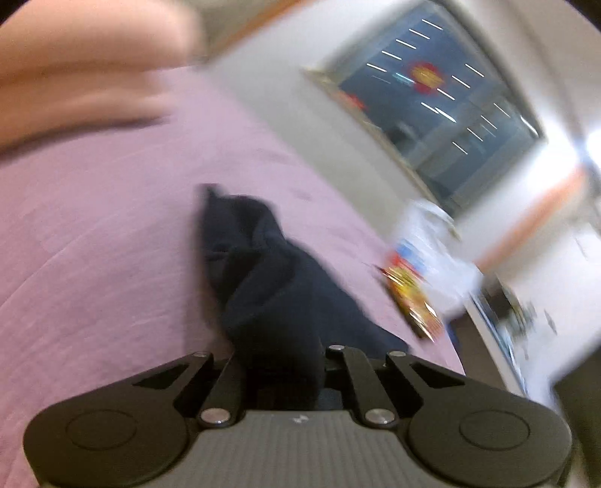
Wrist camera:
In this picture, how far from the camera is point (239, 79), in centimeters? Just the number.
145.7
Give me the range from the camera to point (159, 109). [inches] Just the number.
14.5
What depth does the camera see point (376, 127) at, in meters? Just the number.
1.700
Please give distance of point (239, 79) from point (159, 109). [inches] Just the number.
56.0
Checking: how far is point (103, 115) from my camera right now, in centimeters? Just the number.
25.2
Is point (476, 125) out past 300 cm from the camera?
No.
